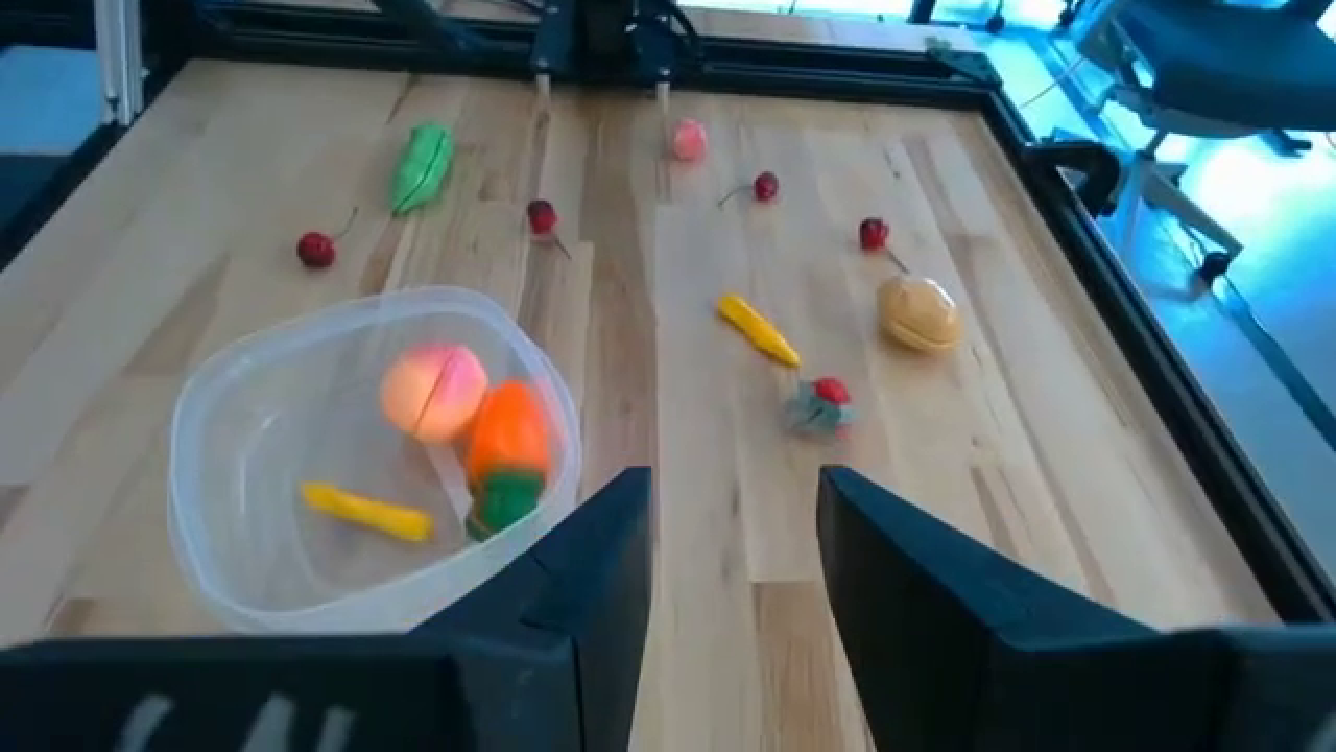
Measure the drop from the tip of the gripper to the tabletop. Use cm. 22.3 centimetres
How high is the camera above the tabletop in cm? 31.8 centimetres
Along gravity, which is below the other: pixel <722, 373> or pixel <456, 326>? pixel <722, 373>
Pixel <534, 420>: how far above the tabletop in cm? 4.0 centimetres
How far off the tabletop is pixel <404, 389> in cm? 4.6 centimetres
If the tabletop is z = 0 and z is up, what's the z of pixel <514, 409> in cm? 4.1 centimetres
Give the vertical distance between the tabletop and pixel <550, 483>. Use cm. 3.0 centimetres
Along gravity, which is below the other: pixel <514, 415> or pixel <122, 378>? pixel <122, 378>
